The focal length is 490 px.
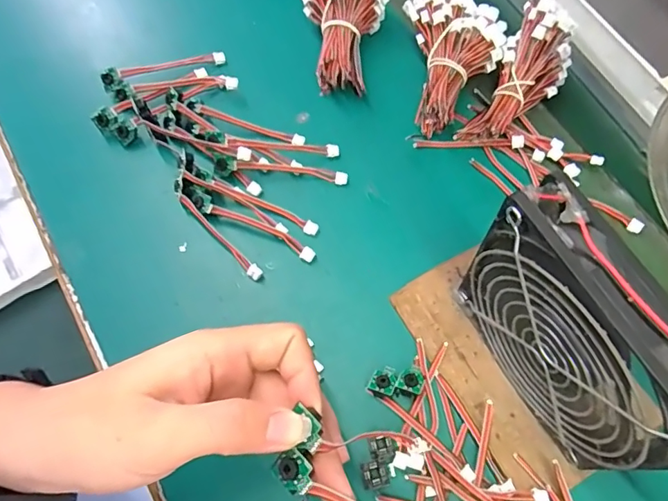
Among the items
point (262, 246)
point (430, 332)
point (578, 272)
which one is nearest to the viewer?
point (578, 272)

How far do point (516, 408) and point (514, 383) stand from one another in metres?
0.016

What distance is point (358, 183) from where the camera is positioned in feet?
1.115

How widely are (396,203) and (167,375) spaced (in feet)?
0.654

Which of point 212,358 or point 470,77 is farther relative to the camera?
point 470,77

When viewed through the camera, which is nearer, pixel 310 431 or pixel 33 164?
pixel 310 431

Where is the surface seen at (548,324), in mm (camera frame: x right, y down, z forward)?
(95, 33, 210)

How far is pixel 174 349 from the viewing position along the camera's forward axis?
0.194 m

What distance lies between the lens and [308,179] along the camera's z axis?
0.344 meters

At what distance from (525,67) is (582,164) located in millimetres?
77

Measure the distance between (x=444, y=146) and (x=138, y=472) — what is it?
0.275 meters

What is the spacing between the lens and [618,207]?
32.4 cm

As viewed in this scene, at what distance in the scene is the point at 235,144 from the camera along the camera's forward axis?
1.092 ft

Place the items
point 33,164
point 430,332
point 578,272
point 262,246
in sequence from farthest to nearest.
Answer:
point 33,164
point 262,246
point 430,332
point 578,272

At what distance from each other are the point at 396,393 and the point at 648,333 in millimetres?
144

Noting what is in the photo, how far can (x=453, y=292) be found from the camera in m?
0.302

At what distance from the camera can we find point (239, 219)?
32.8cm

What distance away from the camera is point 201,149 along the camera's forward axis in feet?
1.114

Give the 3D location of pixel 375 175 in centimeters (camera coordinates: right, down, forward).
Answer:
(2.9, -5.2, 34.4)

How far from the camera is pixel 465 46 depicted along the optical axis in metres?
0.345

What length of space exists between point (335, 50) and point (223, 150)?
10.8 centimetres

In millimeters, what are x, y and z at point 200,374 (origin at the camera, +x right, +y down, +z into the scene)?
(-51, 48, 189)

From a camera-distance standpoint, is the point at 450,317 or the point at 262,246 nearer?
the point at 450,317
